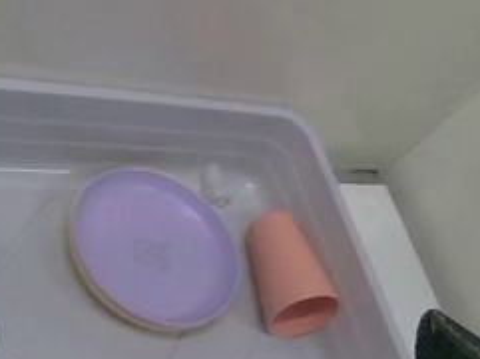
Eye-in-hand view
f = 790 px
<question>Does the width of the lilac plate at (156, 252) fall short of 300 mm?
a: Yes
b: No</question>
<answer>a</answer>
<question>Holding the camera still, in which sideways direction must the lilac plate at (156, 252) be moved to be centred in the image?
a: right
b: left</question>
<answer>a</answer>
